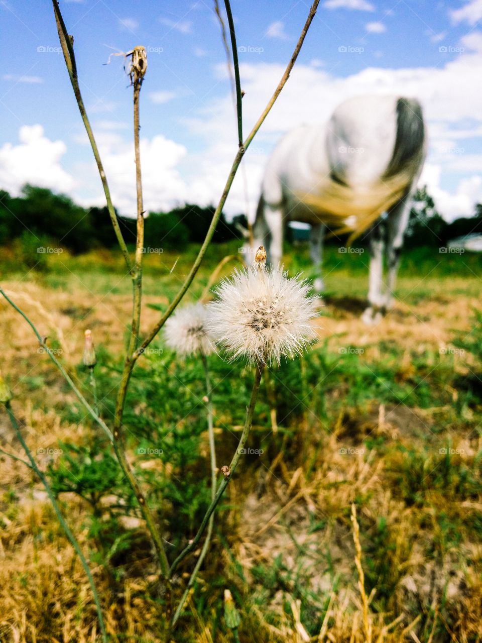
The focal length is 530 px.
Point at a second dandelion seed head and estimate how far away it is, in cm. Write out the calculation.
Position in the image: (189, 331)
Endpoints: (183, 308), (194, 354)
Span in pixels = √((194 - 183)² + (354 - 308)²) = 47 px
True span ≈ 2.8 cm
Depth = focal length · true span / span in pixels = 530 · 2.8 / 47 = 31.6 cm
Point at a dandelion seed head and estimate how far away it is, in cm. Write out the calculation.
Position in the image: (263, 314)
Endpoints: (208, 310), (317, 316)
Span in pixels = √((317 - 208)² + (316 - 310)²) = 109 px
True span ≈ 4.8 cm
Depth = focal length · true span / span in pixels = 530 · 4.8 / 109 = 23.3 cm
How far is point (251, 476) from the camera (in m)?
0.401
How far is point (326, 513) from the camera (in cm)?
38.3
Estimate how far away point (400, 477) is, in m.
0.409
